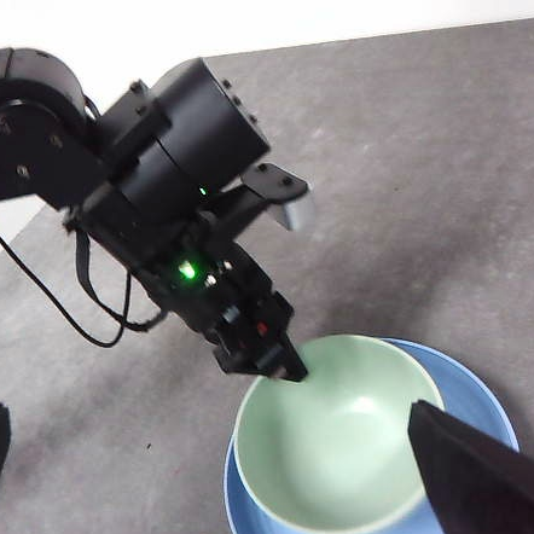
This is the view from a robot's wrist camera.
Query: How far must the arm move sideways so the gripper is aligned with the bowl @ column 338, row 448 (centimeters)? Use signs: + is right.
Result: 9.2
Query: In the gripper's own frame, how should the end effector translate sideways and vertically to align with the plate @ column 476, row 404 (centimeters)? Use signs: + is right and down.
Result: (17.9, 13.3)
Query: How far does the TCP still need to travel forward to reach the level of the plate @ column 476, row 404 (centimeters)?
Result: 20.9
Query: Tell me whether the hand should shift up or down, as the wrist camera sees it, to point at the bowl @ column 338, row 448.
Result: down
